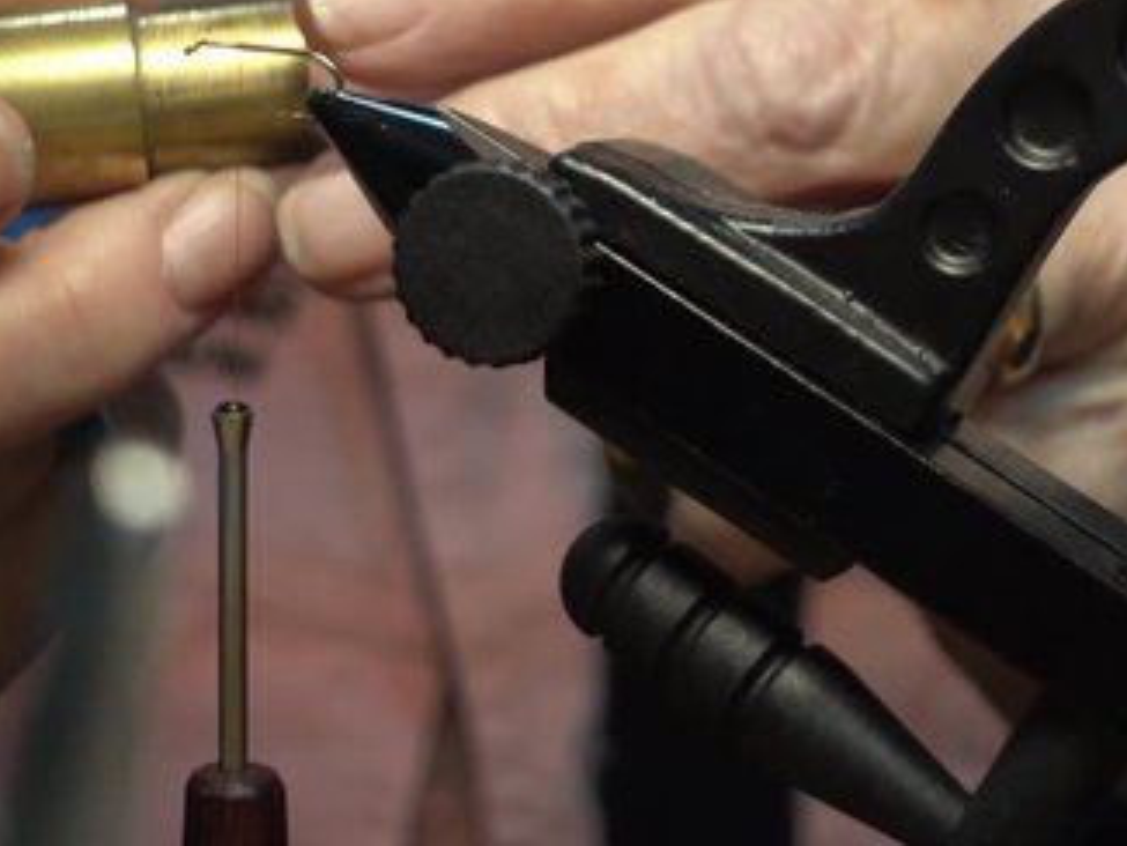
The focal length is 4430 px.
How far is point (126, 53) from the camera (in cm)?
47.2
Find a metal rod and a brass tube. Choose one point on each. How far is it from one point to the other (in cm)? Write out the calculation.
Metal rod: pixel (230, 580), depth ≈ 49.6 cm
Brass tube: pixel (123, 84), depth ≈ 47.2 cm
Gap across the image ≈ 5.5 cm
Depth gap = 49.6 - 47.2 = 2.4 cm
Distance = √(gap across the image² + depth gap²) = √(5.5² + 2.4²) = 6.0 cm
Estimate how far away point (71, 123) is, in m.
0.47
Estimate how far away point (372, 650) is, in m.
0.65
